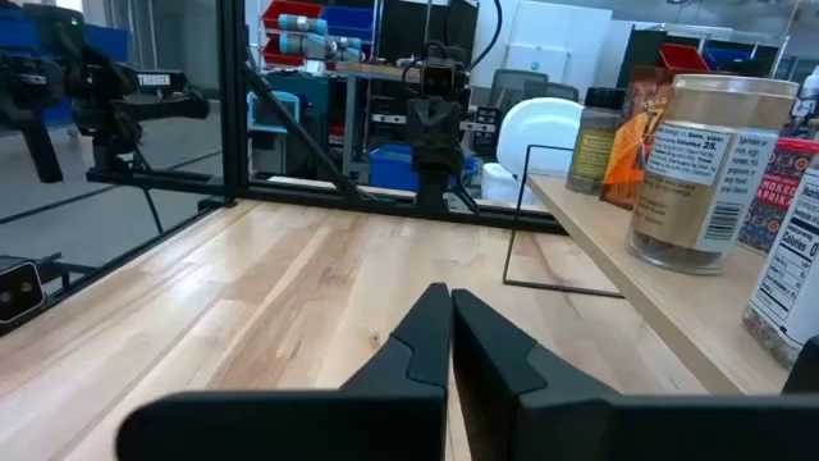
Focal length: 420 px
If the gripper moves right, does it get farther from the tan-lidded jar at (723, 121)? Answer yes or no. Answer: No.
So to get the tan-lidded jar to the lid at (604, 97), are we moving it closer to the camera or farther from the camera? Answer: farther
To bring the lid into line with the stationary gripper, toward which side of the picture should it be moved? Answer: left
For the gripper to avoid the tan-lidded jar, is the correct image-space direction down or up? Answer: down
